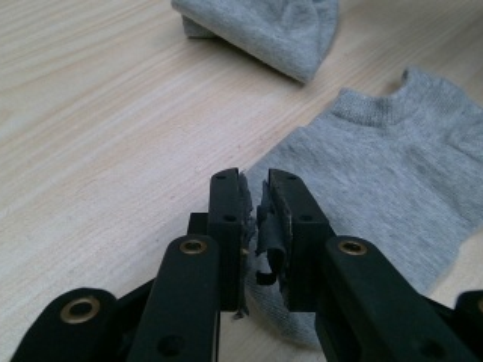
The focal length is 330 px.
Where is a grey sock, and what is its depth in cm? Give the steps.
Position in the image: (412, 166)
Edge pixels: (324, 112), (459, 243)
Apparent size = sqrt((459 - 324)**2 + (243 - 112)**2) = 188 px
True size ~ 7.9 cm
Depth = focal length * true size / apparent size = 330 * 7.9 / 188 = 13.9 cm
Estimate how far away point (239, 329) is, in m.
0.111
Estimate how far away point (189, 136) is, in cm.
15.2
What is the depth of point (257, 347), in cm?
10.9
